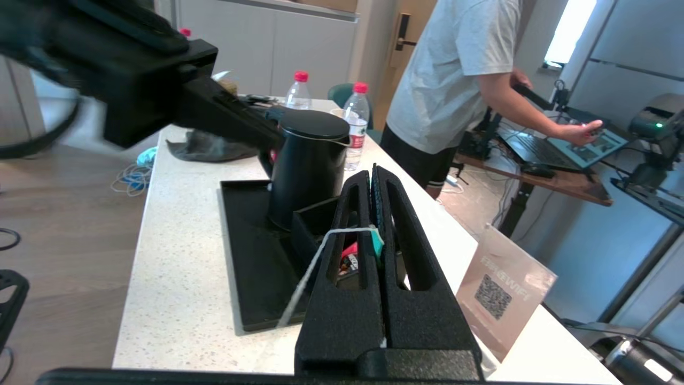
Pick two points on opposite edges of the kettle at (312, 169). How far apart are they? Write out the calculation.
Actual size ≈ 11.8 cm
Edge pixels: (273, 168), (343, 171)
Size in pixels = √((343 − 273)² + (171 − 168)²) = 70 px
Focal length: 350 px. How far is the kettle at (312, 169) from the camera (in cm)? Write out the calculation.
Distance from the camera = focal length × actual size / size in pixels = 350 × 11.8 / 70 = 59.0 cm
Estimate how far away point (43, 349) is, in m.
1.22
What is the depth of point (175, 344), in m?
0.40
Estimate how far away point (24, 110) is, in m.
2.10
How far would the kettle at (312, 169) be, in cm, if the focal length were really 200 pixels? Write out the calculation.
Distance from the camera = focal length × actual size / size in pixels = 200 × 11.8 / 70 = 33.7 cm
